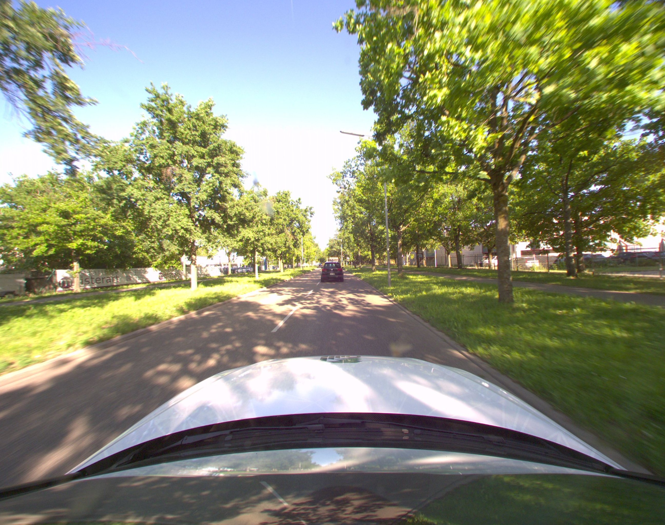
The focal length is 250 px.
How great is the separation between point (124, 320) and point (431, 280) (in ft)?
49.0

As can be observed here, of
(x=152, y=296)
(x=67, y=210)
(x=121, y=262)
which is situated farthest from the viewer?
(x=121, y=262)

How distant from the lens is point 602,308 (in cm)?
593

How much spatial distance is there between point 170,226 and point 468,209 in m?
18.0

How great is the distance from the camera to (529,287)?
10.9 metres

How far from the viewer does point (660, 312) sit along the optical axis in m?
5.32

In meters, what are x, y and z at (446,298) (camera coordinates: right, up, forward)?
(3.75, -1.27, 8.54)

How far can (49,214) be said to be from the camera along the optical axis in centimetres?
1529

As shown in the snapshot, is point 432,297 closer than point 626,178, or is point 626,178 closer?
point 432,297

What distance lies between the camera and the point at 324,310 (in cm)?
811

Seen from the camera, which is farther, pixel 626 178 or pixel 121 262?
pixel 121 262

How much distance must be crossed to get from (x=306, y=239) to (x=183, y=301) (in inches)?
2003

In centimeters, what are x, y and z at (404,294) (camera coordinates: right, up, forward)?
(279, -136, 1027)

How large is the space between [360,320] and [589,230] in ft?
73.7

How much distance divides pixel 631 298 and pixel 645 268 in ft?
88.8

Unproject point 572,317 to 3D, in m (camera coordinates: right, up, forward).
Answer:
(5.17, -1.23, 5.46)

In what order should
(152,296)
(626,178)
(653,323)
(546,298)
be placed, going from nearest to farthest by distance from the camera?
1. (653,323)
2. (546,298)
3. (152,296)
4. (626,178)

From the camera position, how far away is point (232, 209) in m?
14.0

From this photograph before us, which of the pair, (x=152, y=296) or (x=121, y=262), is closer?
(x=152, y=296)

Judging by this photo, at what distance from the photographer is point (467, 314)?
591cm

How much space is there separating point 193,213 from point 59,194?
12.8 meters

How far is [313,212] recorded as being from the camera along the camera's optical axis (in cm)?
3587

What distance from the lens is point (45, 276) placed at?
19.1 metres
